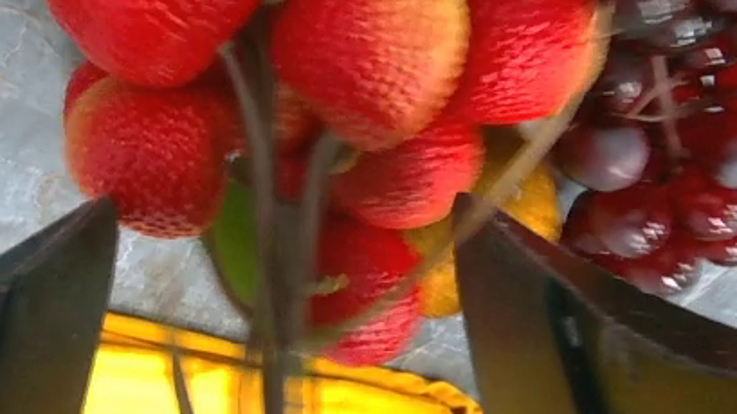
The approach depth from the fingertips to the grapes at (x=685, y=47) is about 0.040 m.
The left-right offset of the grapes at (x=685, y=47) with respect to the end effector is 0.096 m right.
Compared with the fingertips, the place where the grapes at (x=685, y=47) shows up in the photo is higher.
